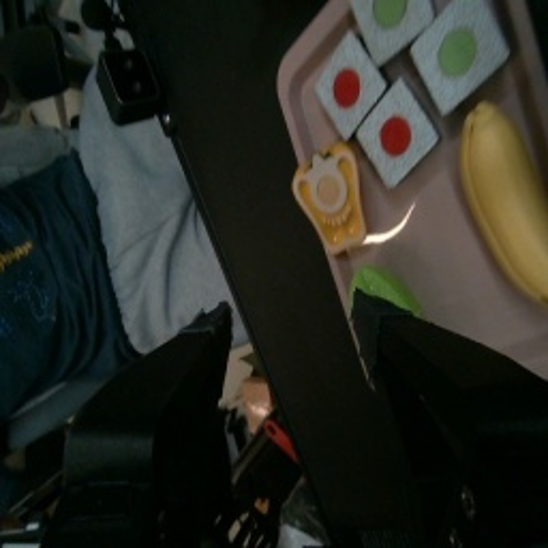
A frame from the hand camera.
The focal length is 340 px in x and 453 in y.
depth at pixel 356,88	22.1 cm.
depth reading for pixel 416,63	19.6 cm.
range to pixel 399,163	21.8 cm.
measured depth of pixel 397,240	24.7 cm.
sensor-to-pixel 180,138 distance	34.8 cm.
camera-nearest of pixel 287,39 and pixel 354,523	Pixel 287,39.
